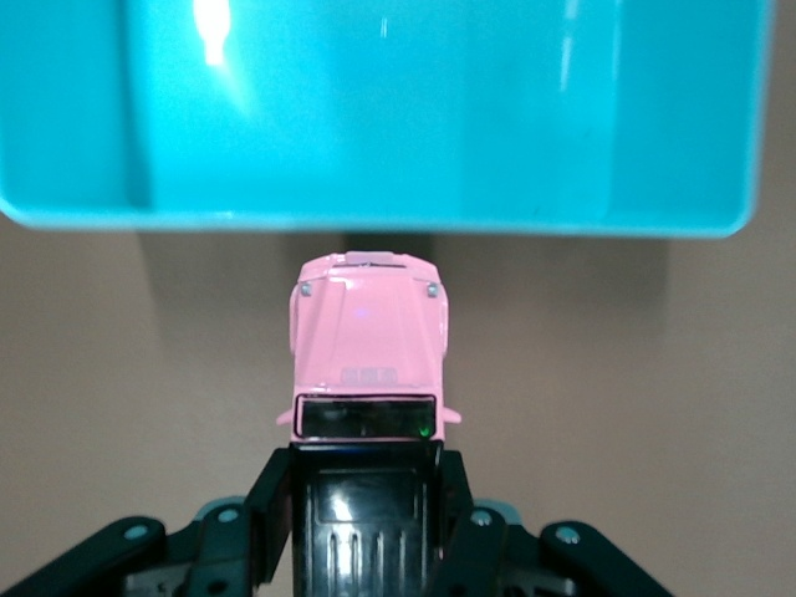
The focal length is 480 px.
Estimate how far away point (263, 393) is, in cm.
30.1
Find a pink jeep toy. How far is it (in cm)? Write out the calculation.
Location: (368, 311)
Endpoints: (365, 252), (369, 440)
Size in pixels = sqrt((369 - 365)**2 + (440 - 252)**2) = 188 px
Real size ~ 6.2 cm
Depth = focal length * real size / size in pixels = 480 * 6.2 / 188 = 15.8 cm
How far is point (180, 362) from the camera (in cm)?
29.1
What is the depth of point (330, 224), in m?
0.237
